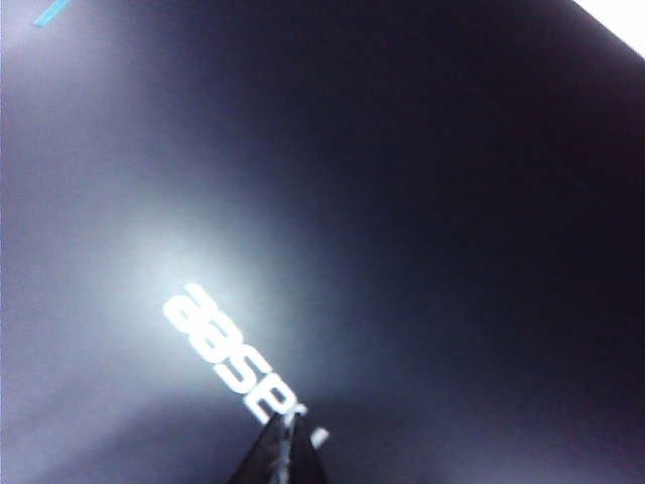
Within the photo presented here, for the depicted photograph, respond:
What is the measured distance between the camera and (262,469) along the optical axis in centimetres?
7.8

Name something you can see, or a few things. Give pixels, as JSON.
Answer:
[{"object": "white lettering", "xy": [227, 353]}]
